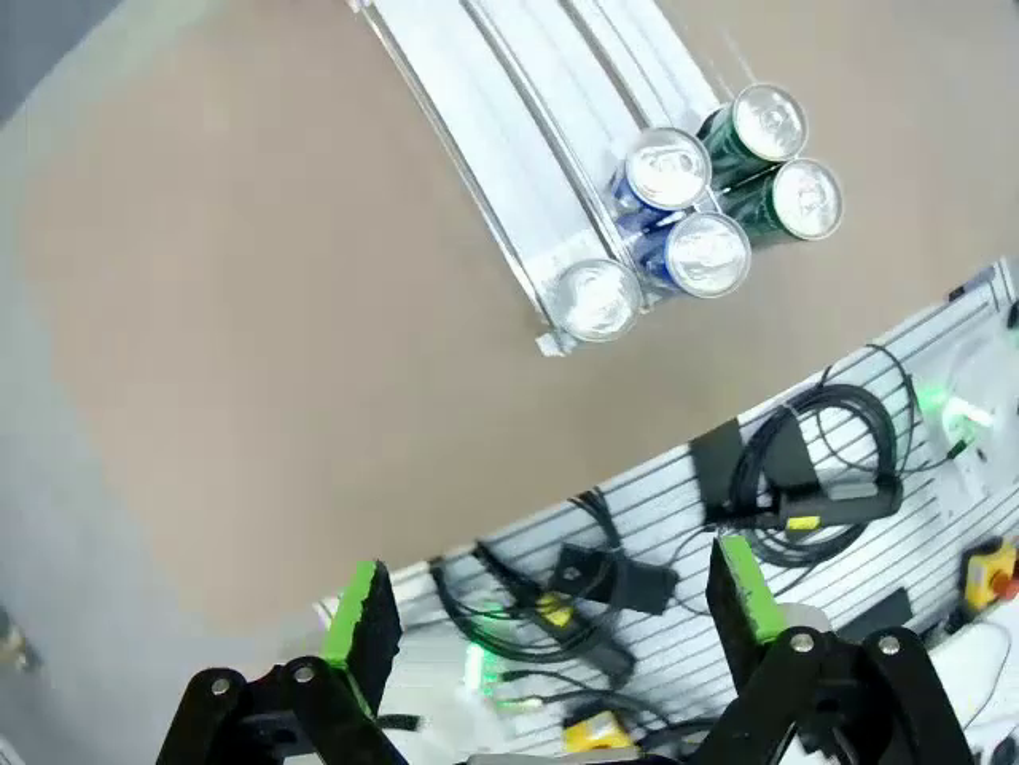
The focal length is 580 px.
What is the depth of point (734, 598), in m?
0.113
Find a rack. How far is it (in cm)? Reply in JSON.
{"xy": [535, 91], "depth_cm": 43.3}
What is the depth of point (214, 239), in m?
0.478
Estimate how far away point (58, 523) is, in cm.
156.2
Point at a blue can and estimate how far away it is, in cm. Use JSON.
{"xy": [698, 255], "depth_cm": 32.0}
